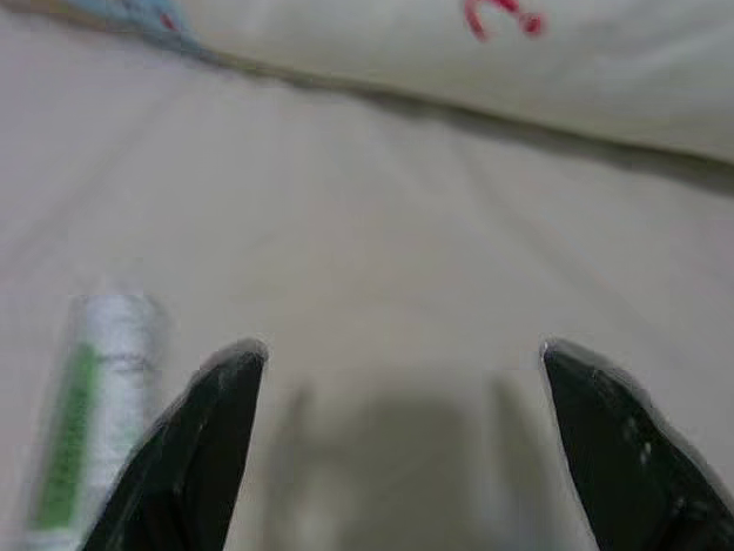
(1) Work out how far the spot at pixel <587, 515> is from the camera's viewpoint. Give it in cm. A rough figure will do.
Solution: roughly 9 cm
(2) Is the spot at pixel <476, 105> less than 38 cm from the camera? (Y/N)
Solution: Y
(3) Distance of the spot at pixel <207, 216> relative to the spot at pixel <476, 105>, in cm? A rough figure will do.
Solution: roughly 16 cm
